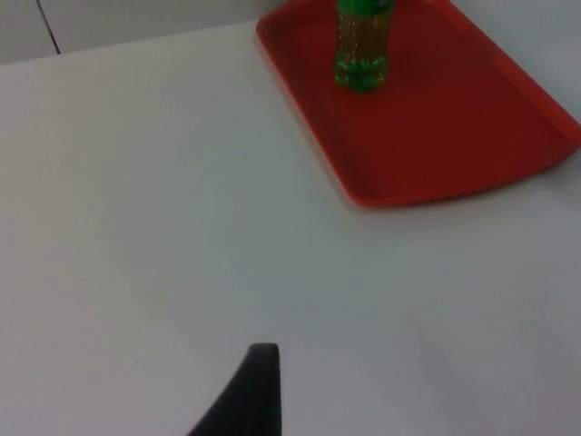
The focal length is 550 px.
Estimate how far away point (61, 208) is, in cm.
52.8
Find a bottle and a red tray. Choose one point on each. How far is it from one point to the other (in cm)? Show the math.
Bottle: pixel (364, 20), depth: about 56.2 cm
Red tray: pixel (458, 123), depth: about 59.1 cm
Offset across the image: about 14.2 cm
Depth offset = 59.1 - 56.2 = 2.9 cm
Total distance = sqrt(offset across the image^2 + depth offset^2) = sqrt(14.2^2 + 2.9^2) = 14.5 cm
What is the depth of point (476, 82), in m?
0.636
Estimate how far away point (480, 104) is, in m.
0.609
